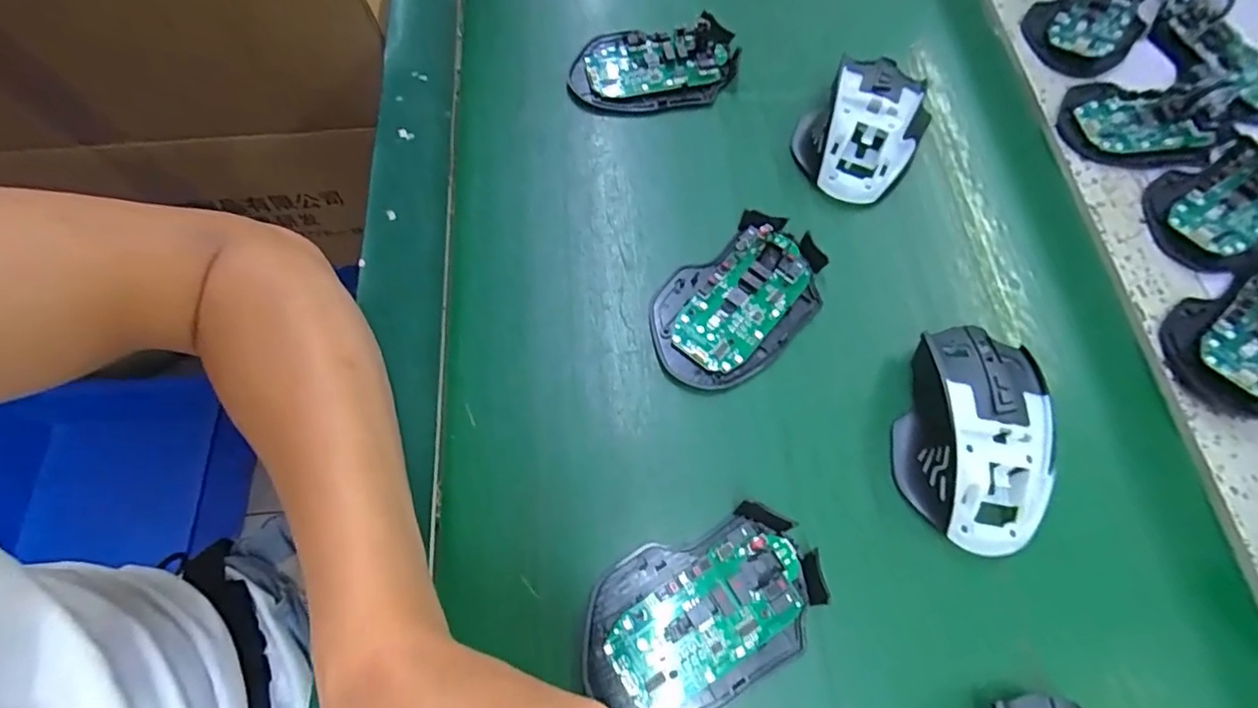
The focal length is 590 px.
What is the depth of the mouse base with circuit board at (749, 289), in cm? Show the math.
Opposite edges: (664, 371), (813, 239)
Real size ≈ 11.4 cm
Apparent size = √((813 - 664)² + (371 - 239)²) = 199 px
Distance from the camera = focal length · real size / apparent size = 590 · 11.4 / 199 = 33.8 cm
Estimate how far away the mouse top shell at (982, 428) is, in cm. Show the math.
Opposite edges: (971, 325), (973, 554)
Real size ≈ 11.6 cm
Apparent size = √((973 - 971)² + (554 - 325)²) = 229 px
Distance from the camera = focal length · real size / apparent size = 590 · 11.6 / 229 = 29.9 cm
